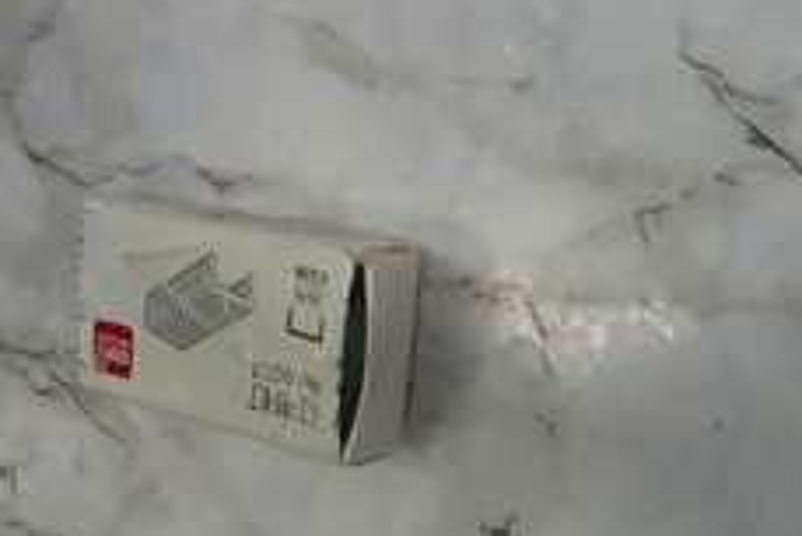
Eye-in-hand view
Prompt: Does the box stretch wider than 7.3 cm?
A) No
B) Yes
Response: A

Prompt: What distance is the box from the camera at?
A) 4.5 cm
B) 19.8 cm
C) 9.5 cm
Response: B

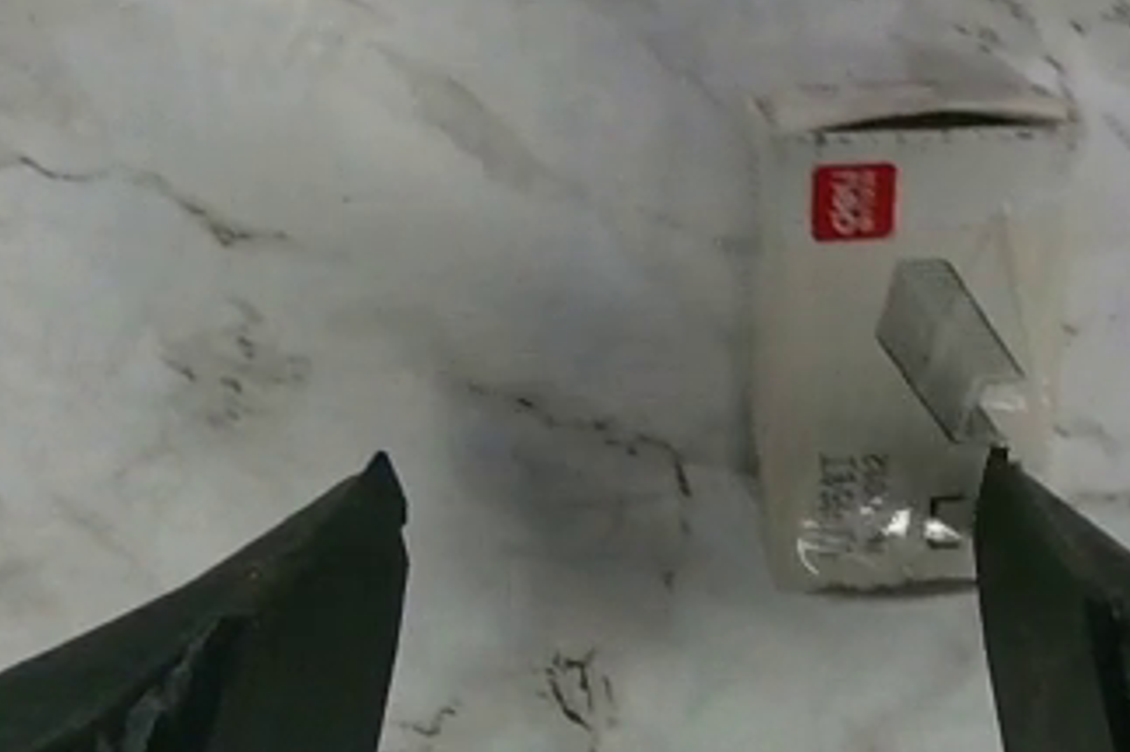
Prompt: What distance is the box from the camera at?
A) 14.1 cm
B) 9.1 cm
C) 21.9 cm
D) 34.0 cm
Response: A

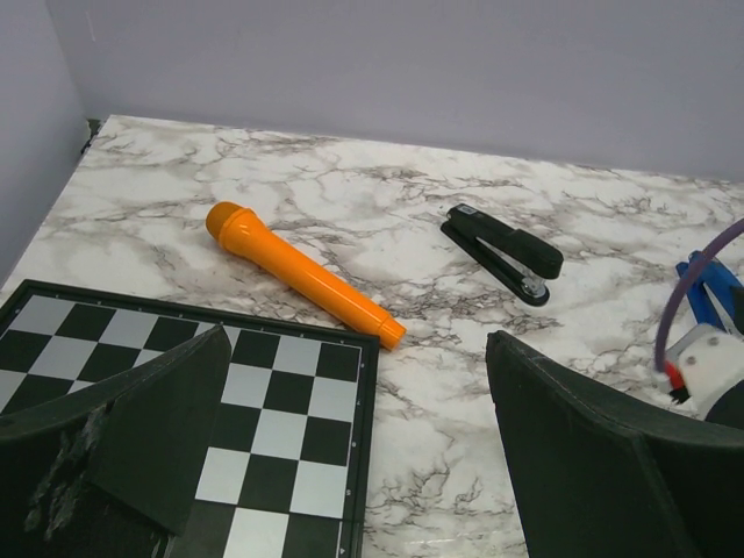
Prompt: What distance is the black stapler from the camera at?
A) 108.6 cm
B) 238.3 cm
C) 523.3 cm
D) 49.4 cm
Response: D

